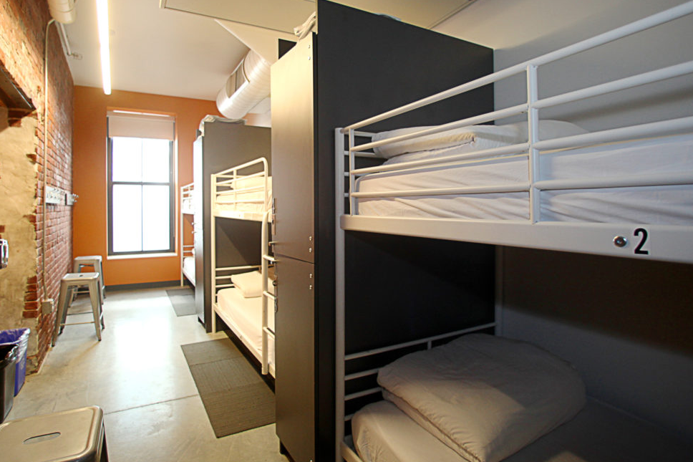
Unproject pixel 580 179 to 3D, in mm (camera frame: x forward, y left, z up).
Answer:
(891, -521, 121)

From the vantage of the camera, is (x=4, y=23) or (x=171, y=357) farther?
(x=171, y=357)

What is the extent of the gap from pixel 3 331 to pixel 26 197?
1063 mm

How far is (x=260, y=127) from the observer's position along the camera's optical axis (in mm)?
4115

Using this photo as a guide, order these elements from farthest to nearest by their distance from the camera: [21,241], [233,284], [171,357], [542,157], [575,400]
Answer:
[233,284]
[171,357]
[21,241]
[575,400]
[542,157]

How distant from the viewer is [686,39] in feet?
5.18

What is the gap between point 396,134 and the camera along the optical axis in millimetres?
1559

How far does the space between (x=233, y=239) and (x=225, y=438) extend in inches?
87.0

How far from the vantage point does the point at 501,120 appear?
7.91 ft

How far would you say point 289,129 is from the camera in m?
1.80

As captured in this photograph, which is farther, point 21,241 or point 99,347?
point 99,347

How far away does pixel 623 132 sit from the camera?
32.8 inches

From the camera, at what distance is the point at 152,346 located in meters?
3.47

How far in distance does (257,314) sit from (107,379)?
4.33ft

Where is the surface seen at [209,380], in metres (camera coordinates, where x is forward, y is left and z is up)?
(2.84, 1.11, -1.18)

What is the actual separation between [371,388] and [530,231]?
3.94ft

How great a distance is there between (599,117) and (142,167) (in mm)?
6300

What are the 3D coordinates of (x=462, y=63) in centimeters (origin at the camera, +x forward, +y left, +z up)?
(212, -65, 97)

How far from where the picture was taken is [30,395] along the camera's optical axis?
2455 millimetres

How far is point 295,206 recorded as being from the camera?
1.78 meters

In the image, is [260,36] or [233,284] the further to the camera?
[233,284]

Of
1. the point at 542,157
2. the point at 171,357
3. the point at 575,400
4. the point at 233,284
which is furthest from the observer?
the point at 233,284

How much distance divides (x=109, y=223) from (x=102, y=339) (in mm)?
2814
